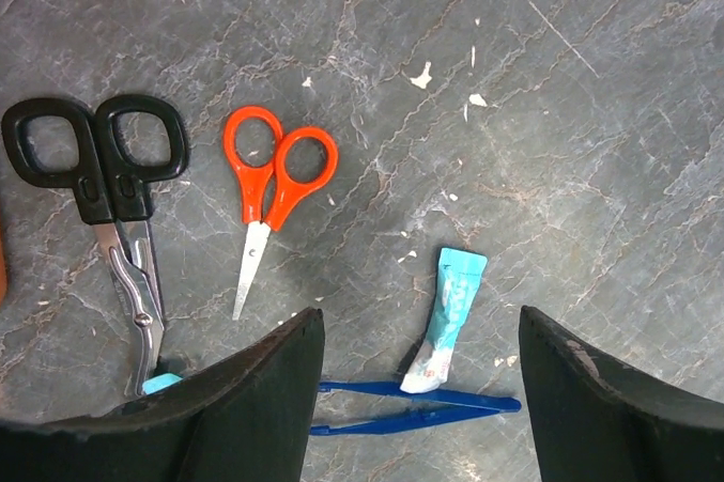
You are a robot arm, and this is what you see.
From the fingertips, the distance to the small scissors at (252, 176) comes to 9 cm.
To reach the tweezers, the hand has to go right.
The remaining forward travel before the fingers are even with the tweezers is 1 cm.
